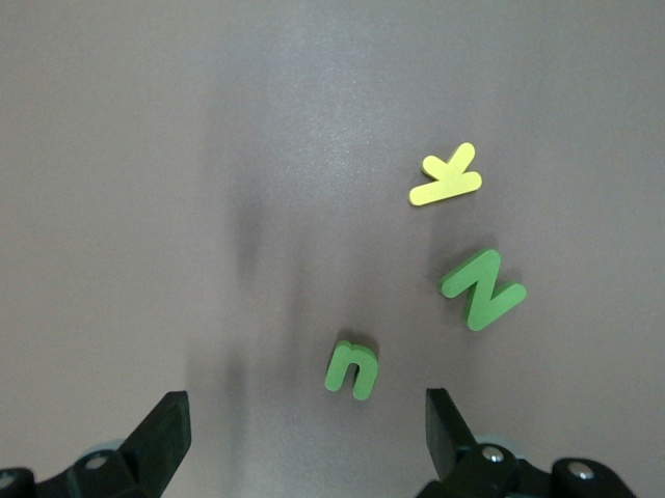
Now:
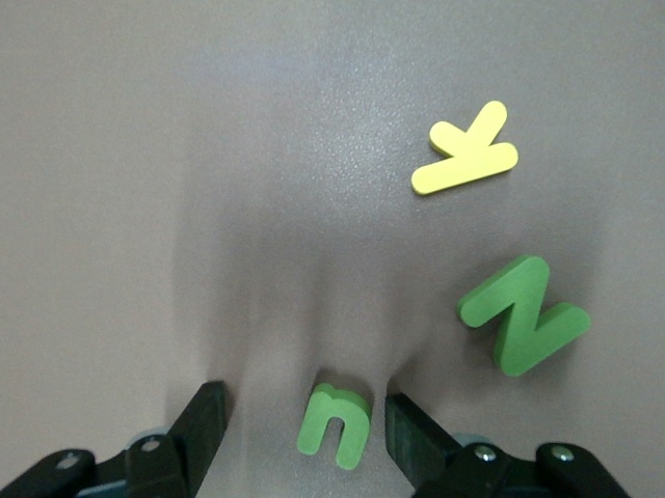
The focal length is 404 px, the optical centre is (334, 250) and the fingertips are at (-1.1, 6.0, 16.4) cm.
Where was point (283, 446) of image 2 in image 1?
[314, 385]
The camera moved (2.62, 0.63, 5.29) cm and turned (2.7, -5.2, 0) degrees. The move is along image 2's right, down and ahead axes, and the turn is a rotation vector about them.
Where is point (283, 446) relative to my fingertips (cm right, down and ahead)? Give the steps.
In image 1: (314, 385)
Lens distortion: small
With the camera's turn undone = (314, 385) rotated by (-2.7, 5.2, 0) degrees = (351, 406)
Disparity in x = 351 − 283 = 68 px
Pixels from centre = 351 − 334 = 17 px
Depth = (focal length × move right − pixels from centre × move ahead) ÷ disparity = (404 × 2.62 − 17 × 5.29) ÷ 68 = (1058.48 − 89.93) ÷ 68 = 968.55 ÷ 68 = 14.2 cm
Right of the camera = (x − centre x) × depth ÷ focal length = (283 − 334) × 14.2 ÷ 404 = -1.8 cm
Down from the camera = (y − centre y) × depth ÷ focal length = (446 − 250) × 14.2 ÷ 404 = 6.9 cm
Offset = (right, down, depth) − fingertips = (-1.8, 6.9, 14.2) − (-1.1, 6.0, 16.4) = (-0.7, 0.9, -2.2) cm
Between the fingers? yes
